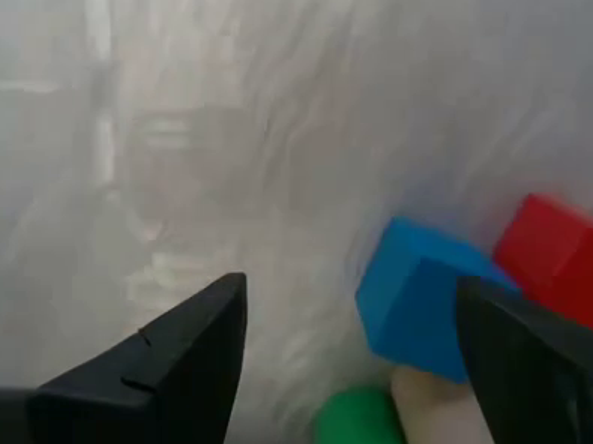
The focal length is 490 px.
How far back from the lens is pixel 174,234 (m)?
0.148

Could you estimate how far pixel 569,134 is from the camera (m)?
0.143

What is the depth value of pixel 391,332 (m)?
0.130

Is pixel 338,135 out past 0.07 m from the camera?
yes

